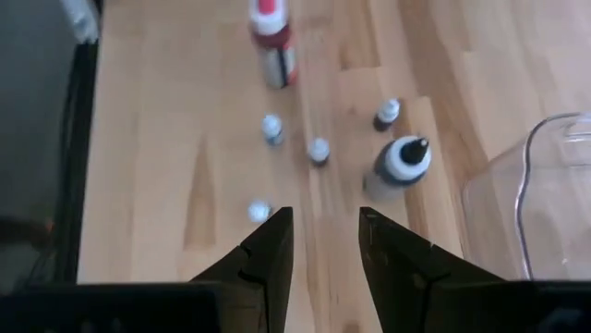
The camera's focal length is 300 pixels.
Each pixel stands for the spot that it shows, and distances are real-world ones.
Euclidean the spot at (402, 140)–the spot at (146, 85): 27.5 cm
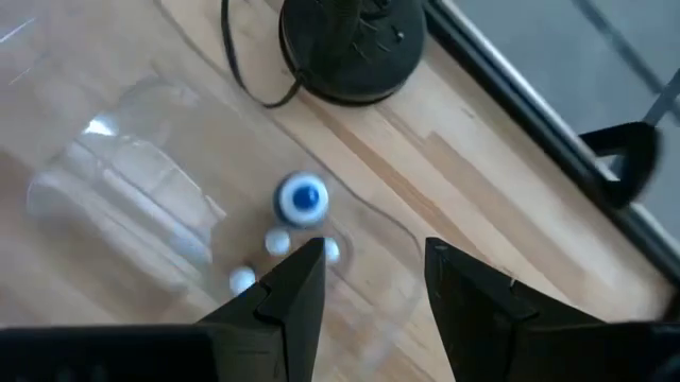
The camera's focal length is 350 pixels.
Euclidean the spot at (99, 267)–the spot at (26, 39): 17.7 cm
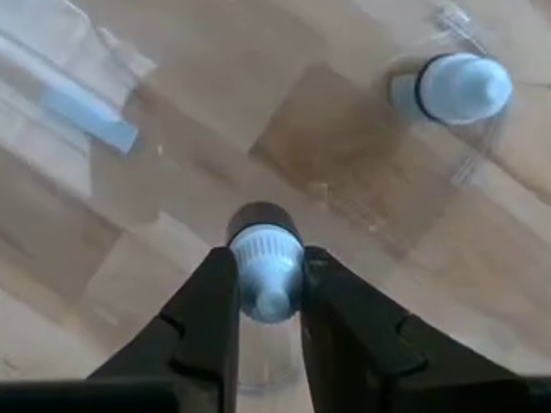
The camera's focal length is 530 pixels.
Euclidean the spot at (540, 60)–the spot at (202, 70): 11.0 cm
